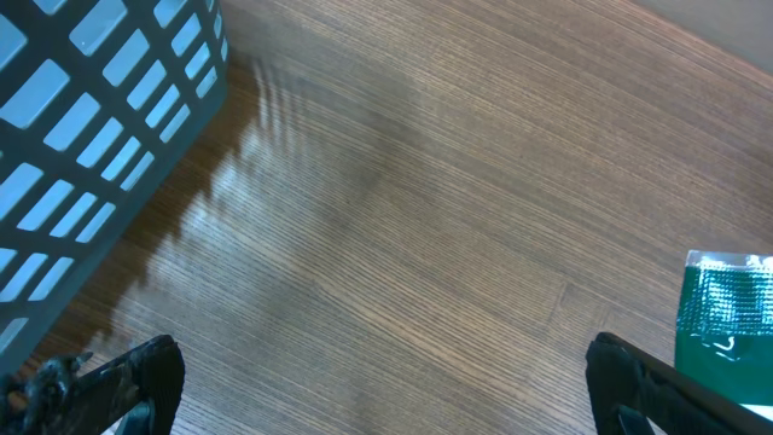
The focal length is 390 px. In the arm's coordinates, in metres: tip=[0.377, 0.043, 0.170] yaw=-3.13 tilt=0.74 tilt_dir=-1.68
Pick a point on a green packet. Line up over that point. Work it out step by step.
Green packet: at (722, 357)
Spot straight below the gripper: (357, 340)
Error right in the picture ≈ 0.272 m
Error up in the picture ≈ -0.011 m
Picture right, in the arm's axes = (cos(yaw), sin(yaw)) = (cos(-3.13), sin(-3.13)) = (-1.000, -0.012)
Picture up, in the arm's axes = (-sin(yaw), cos(yaw)) = (0.012, -1.000)
Move = error right × picture right + error up × picture up = 0.272 × (-1.000, -0.012) + (-0.011) × (0.012, -1.000) = (-0.272, 0.008) m
Target = tip + move = (0.377, 0.043) + (-0.272, 0.008) = (0.105, 0.051) m
Distance to move = √((-0.272)² + 0.008²) = 0.272 m
Lined up to begin with (within 0.02 m)? 0.272 ≥ 0.02, so no
